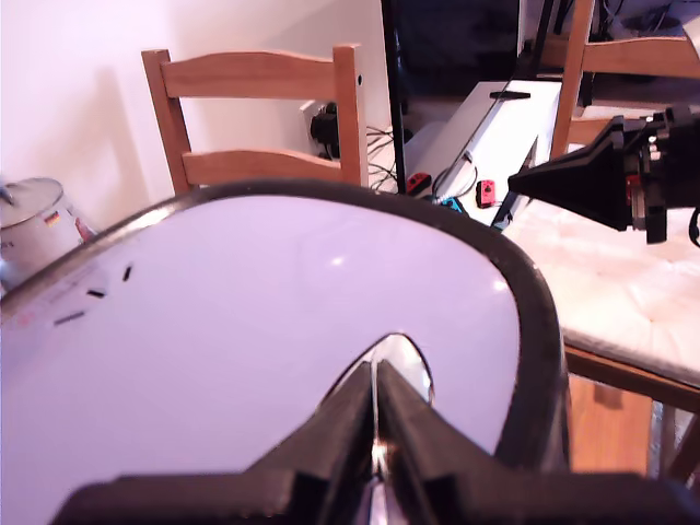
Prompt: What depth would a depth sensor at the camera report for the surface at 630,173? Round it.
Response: 34cm

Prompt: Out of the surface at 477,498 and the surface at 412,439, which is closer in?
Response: The surface at 477,498

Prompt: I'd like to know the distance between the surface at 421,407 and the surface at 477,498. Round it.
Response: 5cm

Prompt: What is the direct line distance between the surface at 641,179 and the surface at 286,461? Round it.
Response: 33cm

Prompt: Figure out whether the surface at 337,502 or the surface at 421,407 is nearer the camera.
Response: The surface at 337,502

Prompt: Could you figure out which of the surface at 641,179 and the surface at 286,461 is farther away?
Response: The surface at 641,179

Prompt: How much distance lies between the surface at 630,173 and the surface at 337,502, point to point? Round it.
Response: 33cm

